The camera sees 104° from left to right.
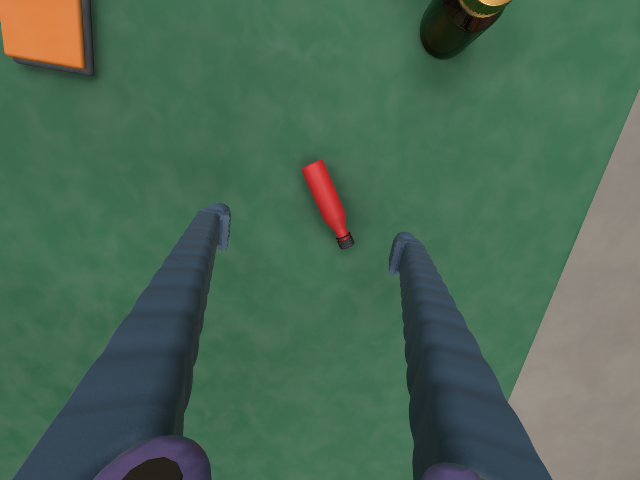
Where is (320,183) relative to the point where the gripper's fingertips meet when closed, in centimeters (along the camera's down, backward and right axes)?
(-7.3, -3.9, 1.0)

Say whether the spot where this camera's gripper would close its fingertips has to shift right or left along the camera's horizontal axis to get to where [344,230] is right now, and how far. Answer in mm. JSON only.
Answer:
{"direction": "right", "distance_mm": 45}

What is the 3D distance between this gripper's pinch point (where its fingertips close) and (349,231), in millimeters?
107

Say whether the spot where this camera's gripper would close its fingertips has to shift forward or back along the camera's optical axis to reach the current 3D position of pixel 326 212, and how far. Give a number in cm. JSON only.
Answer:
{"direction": "forward", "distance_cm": 5.1}

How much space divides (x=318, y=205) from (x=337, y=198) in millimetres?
29

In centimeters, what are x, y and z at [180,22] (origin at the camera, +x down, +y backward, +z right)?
(-28.1, -32.3, -18.0)

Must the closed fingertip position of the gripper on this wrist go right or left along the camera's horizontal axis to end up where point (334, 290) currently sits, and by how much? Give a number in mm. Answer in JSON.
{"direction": "right", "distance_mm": 34}

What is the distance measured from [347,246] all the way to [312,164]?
0.415 ft

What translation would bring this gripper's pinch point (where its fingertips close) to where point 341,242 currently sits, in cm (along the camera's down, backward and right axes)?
(0.8, -6.7, 4.1)

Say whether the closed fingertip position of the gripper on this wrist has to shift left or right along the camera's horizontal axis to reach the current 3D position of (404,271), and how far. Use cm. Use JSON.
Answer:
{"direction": "right", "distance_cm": 8.3}

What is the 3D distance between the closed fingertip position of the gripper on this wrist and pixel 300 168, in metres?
0.12

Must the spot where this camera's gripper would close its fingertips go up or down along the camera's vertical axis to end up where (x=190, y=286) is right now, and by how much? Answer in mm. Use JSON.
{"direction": "down", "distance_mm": 24}

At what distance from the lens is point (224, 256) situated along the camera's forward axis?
40.1 cm

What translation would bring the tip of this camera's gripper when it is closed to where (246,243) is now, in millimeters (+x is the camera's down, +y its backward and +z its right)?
(10, -94, -107)

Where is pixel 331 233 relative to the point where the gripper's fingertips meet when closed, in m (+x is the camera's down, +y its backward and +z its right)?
(-0.006, -0.091, 0.027)

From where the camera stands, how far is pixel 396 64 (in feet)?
1.11

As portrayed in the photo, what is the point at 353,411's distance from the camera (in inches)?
18.90

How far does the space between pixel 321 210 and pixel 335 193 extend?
1.22 inches

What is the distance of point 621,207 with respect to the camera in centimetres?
124.7

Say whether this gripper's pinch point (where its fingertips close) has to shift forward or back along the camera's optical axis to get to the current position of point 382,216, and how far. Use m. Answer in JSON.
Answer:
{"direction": "forward", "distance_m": 0.085}
